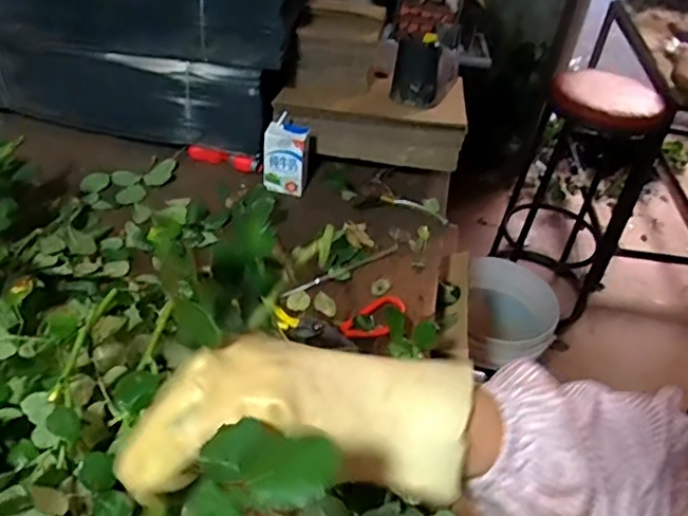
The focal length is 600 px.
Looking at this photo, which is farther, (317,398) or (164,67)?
(164,67)

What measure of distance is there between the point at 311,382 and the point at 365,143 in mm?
722

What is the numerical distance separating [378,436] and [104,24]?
2.760ft

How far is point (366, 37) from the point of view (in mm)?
1032

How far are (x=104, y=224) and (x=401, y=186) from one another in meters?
0.48

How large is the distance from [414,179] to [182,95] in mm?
409

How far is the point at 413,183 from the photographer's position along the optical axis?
104.0cm

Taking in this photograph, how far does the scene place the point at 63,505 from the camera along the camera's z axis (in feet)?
1.56

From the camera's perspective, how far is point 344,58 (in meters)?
1.06

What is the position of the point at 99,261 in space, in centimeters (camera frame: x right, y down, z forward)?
(-33.4, 0.5, 82.4)

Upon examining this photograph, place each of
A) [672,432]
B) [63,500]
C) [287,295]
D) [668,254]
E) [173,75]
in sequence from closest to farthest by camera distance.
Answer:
[672,432]
[63,500]
[287,295]
[173,75]
[668,254]

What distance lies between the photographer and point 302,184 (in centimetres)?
99.3

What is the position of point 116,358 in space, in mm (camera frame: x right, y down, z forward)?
(-230, 102, 611)

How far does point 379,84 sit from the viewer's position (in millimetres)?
1106

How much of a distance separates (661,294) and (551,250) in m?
0.42

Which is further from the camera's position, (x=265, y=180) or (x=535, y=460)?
(x=265, y=180)

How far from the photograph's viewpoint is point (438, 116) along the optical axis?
1.01 metres

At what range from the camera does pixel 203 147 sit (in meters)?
1.02

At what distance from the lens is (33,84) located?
1.02 meters

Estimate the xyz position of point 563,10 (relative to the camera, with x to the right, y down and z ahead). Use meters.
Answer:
(0.851, -0.960, 2.333)

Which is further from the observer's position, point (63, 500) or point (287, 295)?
point (287, 295)

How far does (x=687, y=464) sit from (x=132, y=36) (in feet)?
3.00

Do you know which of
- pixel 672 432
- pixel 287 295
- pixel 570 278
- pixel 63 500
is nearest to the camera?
pixel 672 432
